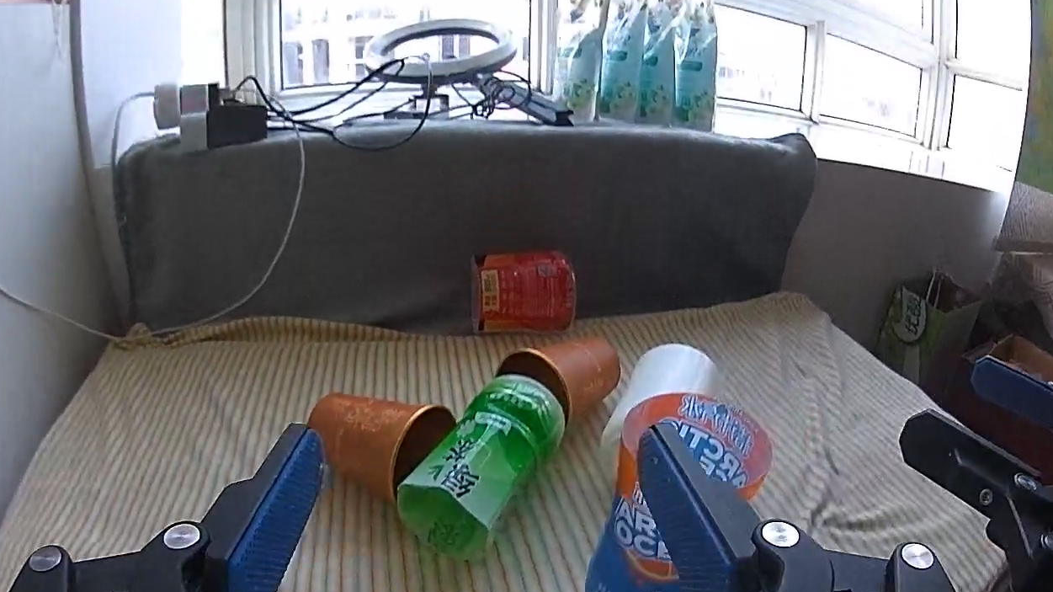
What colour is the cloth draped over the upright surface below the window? The cloth draped below the window is grey.
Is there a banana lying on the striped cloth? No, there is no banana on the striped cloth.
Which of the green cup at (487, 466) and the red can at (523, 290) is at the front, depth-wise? The green cup
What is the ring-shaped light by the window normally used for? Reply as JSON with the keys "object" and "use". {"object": "ring light", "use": "lighting a subject for photos or video"}
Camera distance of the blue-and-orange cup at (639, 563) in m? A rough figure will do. 0.20 m
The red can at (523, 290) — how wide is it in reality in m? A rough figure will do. 0.10 m
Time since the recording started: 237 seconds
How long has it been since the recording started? 237 seconds
